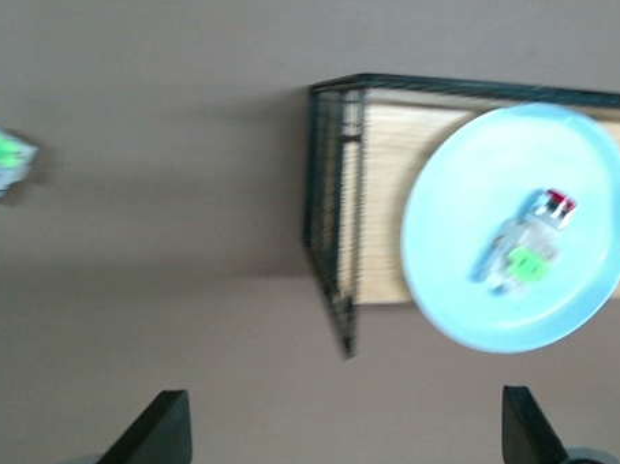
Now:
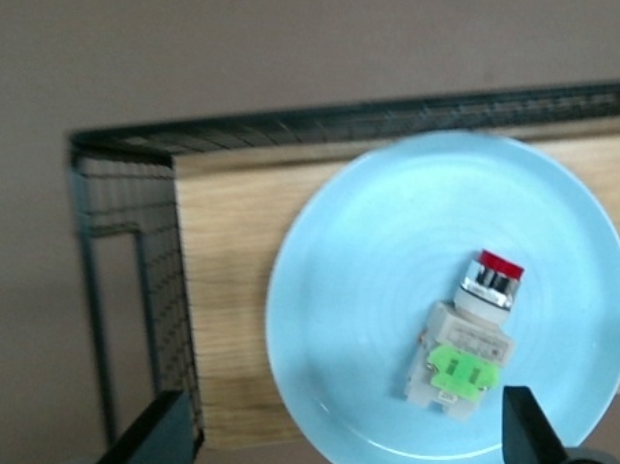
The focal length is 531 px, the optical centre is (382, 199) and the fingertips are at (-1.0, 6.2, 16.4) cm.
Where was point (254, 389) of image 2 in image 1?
[380, 263]
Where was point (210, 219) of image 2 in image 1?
[370, 137]
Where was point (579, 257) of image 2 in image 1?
[604, 203]
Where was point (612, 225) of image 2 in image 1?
out of view
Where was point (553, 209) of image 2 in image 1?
[595, 168]
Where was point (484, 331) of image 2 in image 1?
[546, 242]
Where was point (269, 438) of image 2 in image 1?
[384, 298]
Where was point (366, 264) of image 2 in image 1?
[469, 186]
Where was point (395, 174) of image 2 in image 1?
[502, 126]
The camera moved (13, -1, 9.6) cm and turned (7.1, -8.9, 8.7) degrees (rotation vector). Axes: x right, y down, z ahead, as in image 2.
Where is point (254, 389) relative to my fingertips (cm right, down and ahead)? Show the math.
Match in image 1: (380, 263)
Lens distortion: small
Corrected for the turn = (380, 263) rotated by (-7.1, 8.9, -8.7) degrees = (479, 325)
Shift in x = 479 - 254 = 225 px
Pixels from centre = 479 - 382 = 97 px
Depth = (focal length * move right - pixels from centre * move ahead) / shift = (531 * 13 - 97 * 9.6) / 225 = (6903 - 931.2) / 225 = 5971.8 / 225 = 26.5 cm
Right of the camera = (x - centre x) * depth / focal length = (254 - 382) * 26.5 / 531 = -6.4 cm
Down from the camera = (y - centre y) * depth / focal length = (389 - 199) * 26.5 / 531 = 9.5 cm
From the fingertips = (right, down, depth) - fingertips = (-6.4, 9.5, 26.5) - (-1.0, 6.2, 16.4) = (-5.4, 3.3, 10.1) cm
Between the fingers? no
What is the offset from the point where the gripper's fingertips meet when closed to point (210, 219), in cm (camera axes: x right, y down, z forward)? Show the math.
Match in image 1: (370, 137)
Lens distortion: small
Corrected for the turn = (370, 137) rotated by (-7.1, 8.9, -8.7) degrees = (448, 199)
Shift in x = 448 - 210 = 238 px
Pixels from centre = 448 - 382 = 66 px
Depth = (focal length * move right - pixels from centre * move ahead) / shift = (531 * 13 - 66 * 9.6) / 238 = (6903 - 633.6) / 238 = 6269.4 / 238 = 26.3 cm
Right of the camera = (x - centre x) * depth / focal length = (210 - 382) * 26.3 / 531 = -8.5 cm
Down from the camera = (y - centre y) * depth / focal length = (219 - 199) * 26.3 / 531 = 1.0 cm
From the fingertips = (right, down, depth) - fingertips = (-8.5, 1.0, 26.3) - (-1.0, 6.2, 16.4) = (-7.5, -5.2, 9.9) cm
Between the fingers? no
